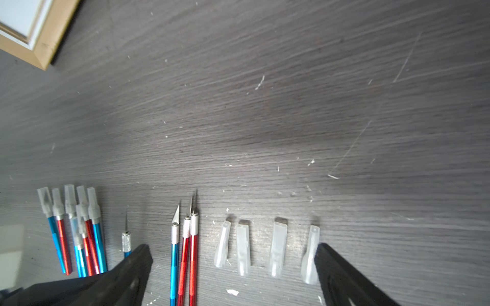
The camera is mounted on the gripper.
Operator: Is it a move to the right to line the TCP up with the translucent protective cap at 222,250? Reply YES or NO.
Robot: NO
Operator: how much further forward from fingertips to the translucent protective cap at 222,250
(Unit: meters)
Robot: Approx. 0.050 m.
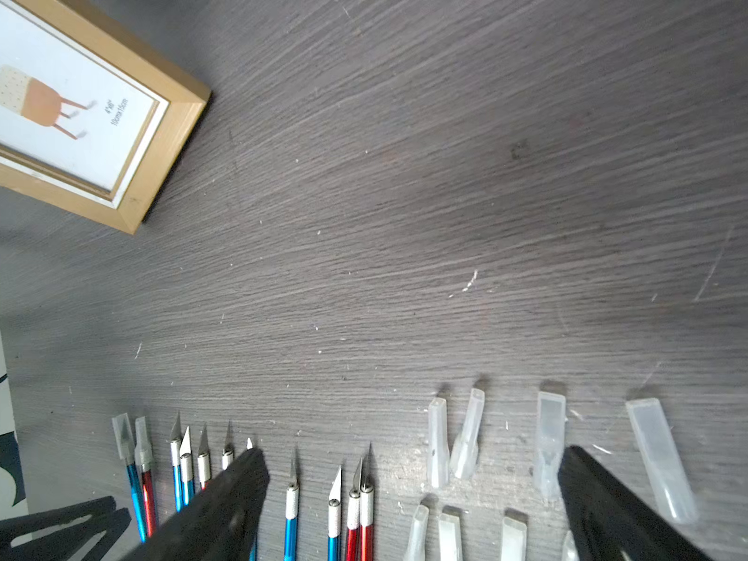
Operator: Is it a move to the right to line the TCP up with the translucent protective cap at 673,493? Reply YES or NO.
Robot: YES
Operator: how much further forward from fingertips to the translucent protective cap at 673,493
(Unit: meters)
Robot: Approx. 0.015 m.
